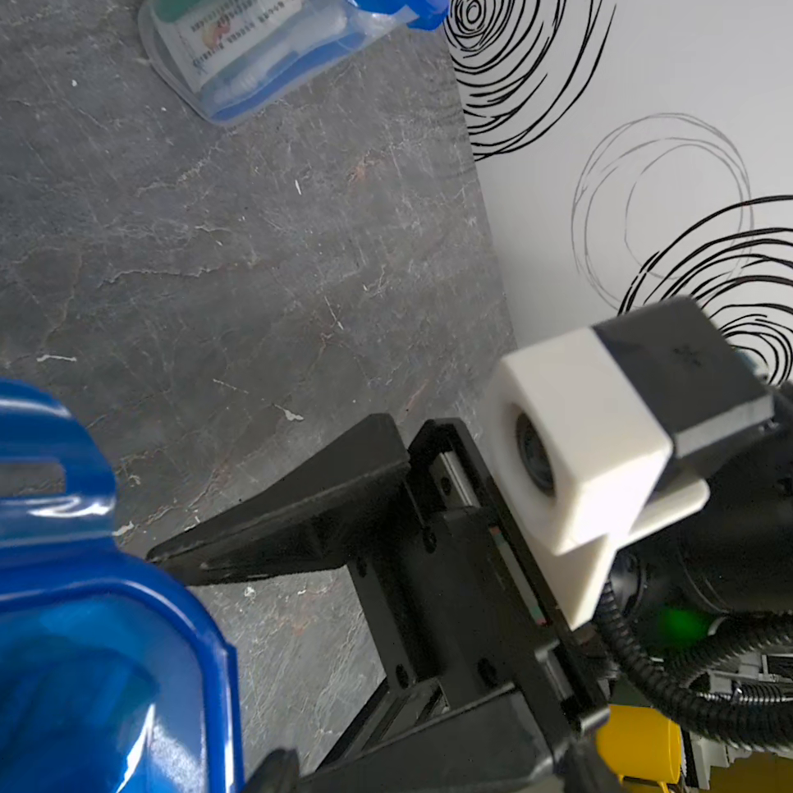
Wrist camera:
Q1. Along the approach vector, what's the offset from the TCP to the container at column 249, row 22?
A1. 10.1 inches

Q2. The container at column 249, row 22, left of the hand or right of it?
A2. left

